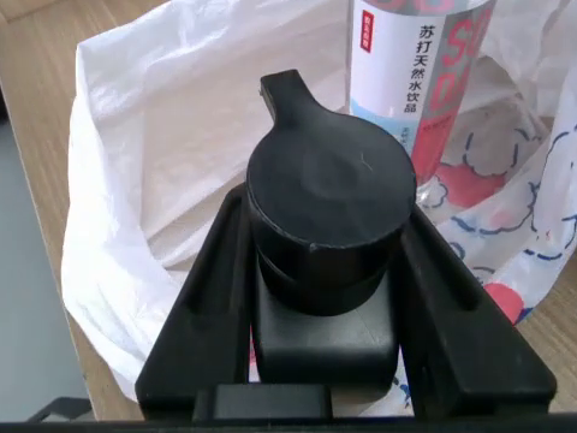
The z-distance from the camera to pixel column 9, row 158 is 51.6 in.
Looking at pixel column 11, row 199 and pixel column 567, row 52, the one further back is pixel column 11, row 199.
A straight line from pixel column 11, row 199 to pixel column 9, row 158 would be 7.5 in long.
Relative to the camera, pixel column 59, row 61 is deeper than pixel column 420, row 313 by 11.9 in.
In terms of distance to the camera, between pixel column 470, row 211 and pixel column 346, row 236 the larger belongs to pixel column 470, row 211.
